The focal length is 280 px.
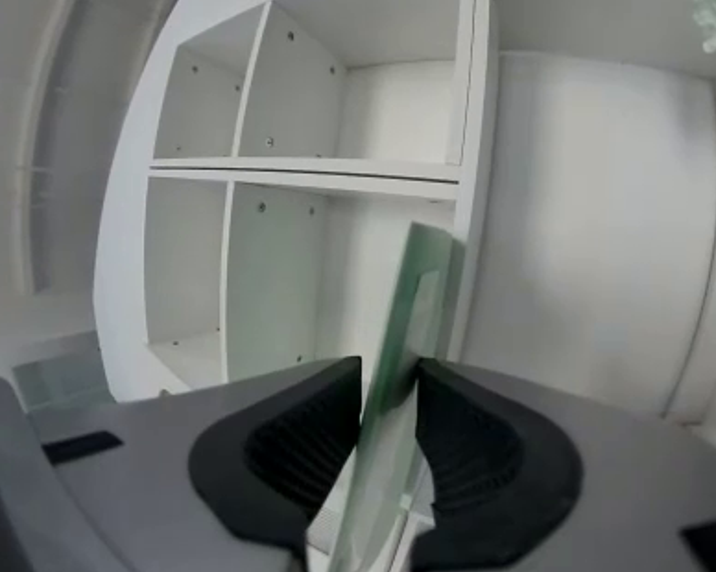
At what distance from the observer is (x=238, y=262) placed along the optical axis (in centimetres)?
42.5

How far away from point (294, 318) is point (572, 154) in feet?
1.993

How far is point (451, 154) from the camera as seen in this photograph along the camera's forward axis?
0.740 ft

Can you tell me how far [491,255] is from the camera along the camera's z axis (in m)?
0.452

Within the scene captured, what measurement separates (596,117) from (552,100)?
84 millimetres

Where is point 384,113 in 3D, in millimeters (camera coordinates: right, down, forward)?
(47, -341, 483)

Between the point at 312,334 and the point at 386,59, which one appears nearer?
the point at 386,59

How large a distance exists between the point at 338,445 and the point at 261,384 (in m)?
0.041

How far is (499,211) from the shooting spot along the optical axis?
1.412 feet

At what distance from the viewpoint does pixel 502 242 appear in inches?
17.27

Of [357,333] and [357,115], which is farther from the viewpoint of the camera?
[357,333]

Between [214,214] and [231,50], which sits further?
[214,214]

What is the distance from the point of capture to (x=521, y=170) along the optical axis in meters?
0.397

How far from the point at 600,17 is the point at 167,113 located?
2.693 ft

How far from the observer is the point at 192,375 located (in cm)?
56.0

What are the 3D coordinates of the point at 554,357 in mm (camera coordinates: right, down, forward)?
(343, 141, 431)

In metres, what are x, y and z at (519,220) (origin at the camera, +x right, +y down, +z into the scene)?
(0.276, -0.105, 0.417)

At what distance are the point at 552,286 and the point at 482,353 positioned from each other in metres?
0.177

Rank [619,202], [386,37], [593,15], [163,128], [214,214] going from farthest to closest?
[214,214] → [163,128] → [386,37] → [619,202] → [593,15]

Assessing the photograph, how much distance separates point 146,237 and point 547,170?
821 mm

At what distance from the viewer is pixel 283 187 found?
0.439 m

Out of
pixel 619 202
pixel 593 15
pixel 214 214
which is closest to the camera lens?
pixel 593 15

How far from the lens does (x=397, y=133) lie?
479 millimetres
